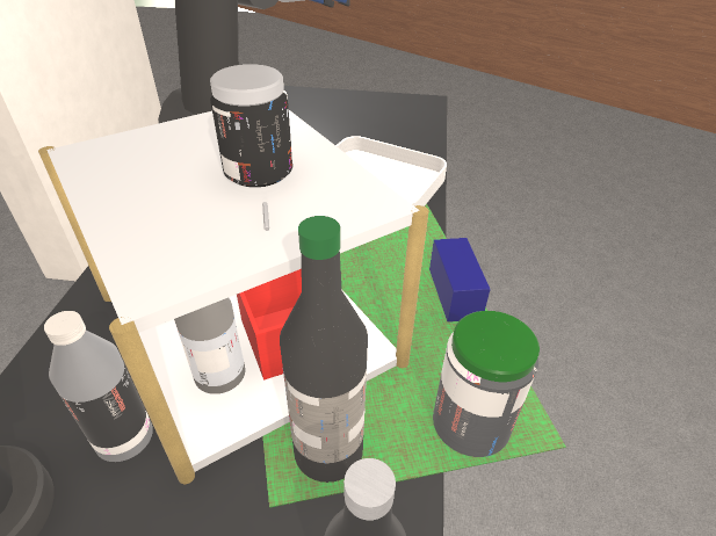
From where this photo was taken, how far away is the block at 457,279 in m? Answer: 0.688 m
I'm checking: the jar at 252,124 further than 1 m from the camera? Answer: No
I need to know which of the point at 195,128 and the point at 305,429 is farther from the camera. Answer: The point at 195,128
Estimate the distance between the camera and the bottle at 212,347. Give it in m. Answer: 0.544 m
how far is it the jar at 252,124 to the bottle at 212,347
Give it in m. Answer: 0.235 m
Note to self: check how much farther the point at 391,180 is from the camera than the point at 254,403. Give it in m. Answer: 0.400 m
